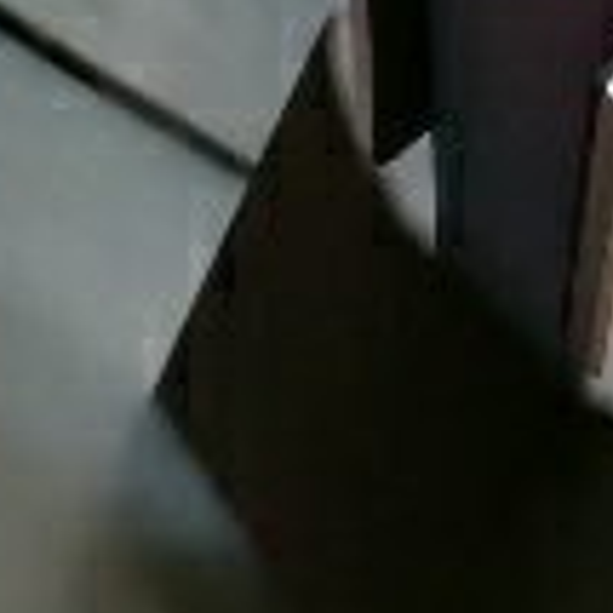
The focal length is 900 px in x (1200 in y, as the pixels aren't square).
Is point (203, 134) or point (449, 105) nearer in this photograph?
point (449, 105)

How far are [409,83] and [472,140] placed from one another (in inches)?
0.50

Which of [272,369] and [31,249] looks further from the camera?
[31,249]

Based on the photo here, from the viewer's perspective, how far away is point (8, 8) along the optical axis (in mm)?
377

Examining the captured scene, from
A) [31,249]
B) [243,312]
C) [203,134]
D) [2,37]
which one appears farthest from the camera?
[203,134]

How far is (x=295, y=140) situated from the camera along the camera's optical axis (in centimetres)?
19.3

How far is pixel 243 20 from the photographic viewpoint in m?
0.48

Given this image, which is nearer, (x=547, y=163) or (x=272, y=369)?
(x=547, y=163)

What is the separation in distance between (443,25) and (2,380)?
0.09m

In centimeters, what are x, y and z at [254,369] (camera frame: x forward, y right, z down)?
(19.0, -1.0, 1.0)

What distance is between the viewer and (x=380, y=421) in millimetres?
167

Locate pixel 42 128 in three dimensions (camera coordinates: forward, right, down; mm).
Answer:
(317, -86, -44)

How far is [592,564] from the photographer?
0.449 ft

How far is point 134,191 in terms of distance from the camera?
33.1 centimetres

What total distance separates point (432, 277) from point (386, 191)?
18 mm

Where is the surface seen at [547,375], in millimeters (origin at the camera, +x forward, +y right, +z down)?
(147, 41, 9)

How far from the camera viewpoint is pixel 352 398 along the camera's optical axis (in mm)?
172

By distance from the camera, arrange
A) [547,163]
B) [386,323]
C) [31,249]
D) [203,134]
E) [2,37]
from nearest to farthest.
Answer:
[547,163] < [386,323] < [31,249] < [2,37] < [203,134]

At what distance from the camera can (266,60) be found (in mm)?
494

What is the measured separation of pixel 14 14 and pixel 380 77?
0.881ft

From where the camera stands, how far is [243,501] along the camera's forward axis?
18.5cm

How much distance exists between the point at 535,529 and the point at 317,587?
0.150 feet
